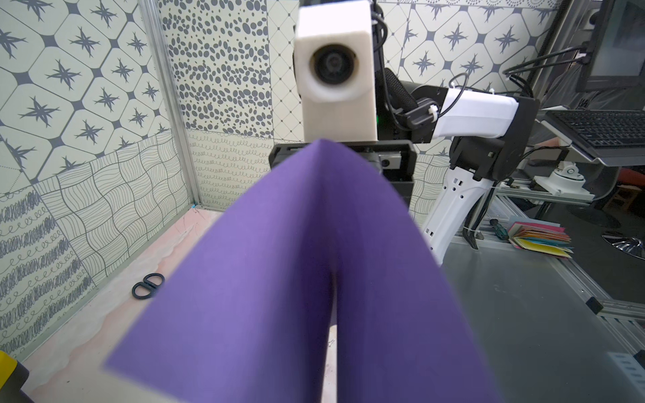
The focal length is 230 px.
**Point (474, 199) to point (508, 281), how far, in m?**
0.403 m

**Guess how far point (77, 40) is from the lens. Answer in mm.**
493 mm

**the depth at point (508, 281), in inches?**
25.0 in

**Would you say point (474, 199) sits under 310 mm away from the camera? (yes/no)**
no

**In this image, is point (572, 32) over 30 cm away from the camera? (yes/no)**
yes

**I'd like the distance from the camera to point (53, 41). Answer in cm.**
45.4 cm

